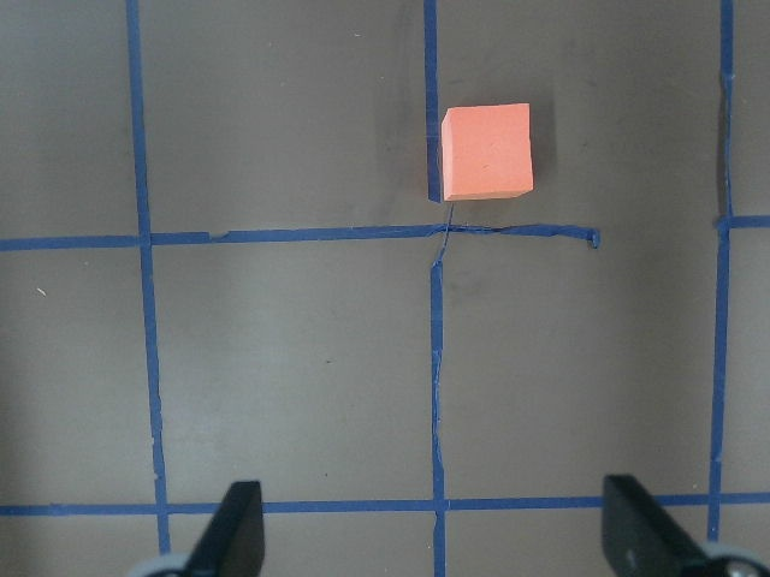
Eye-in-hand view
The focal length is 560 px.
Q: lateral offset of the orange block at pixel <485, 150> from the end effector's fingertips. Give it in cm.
right: 5.6cm
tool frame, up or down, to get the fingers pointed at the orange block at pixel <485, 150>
up
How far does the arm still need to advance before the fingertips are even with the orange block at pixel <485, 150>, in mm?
255mm
